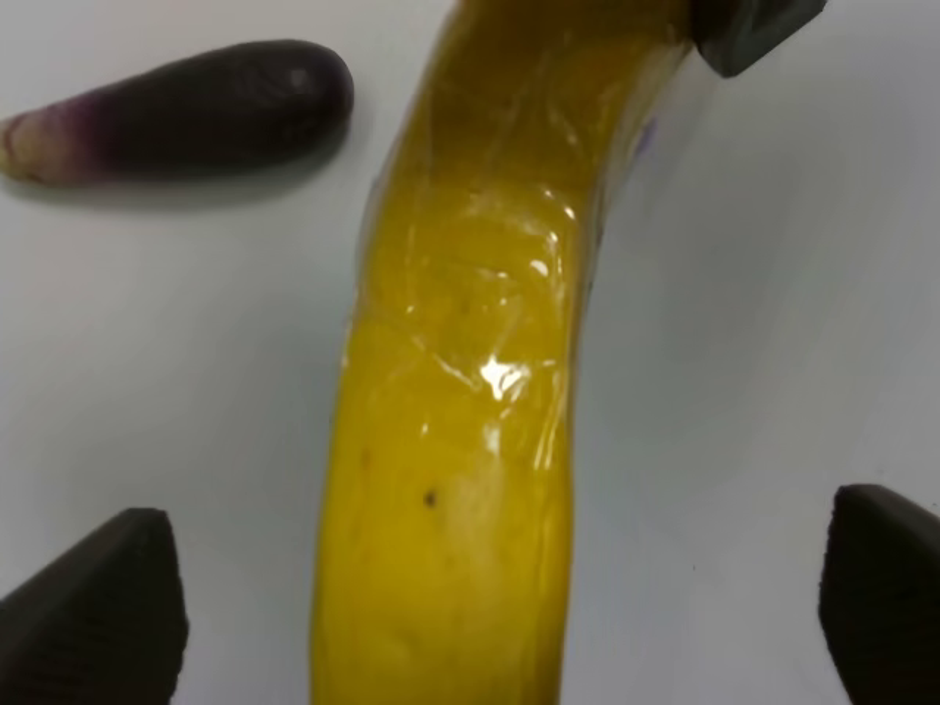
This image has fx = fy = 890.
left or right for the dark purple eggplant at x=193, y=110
left
